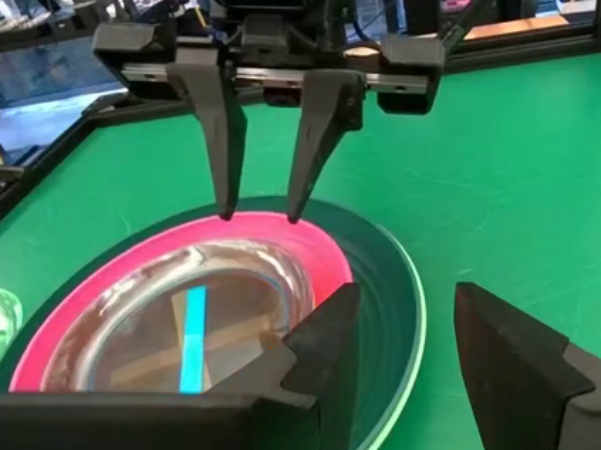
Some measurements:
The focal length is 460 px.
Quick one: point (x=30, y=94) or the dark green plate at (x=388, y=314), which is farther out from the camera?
point (x=30, y=94)
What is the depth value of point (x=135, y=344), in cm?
about 29.4 centimeters
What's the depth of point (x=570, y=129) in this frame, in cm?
about 41.7 centimeters
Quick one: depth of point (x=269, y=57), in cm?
about 24.6 centimeters
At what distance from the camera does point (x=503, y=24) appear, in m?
about 0.636 meters
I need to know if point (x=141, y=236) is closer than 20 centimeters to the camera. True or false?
false
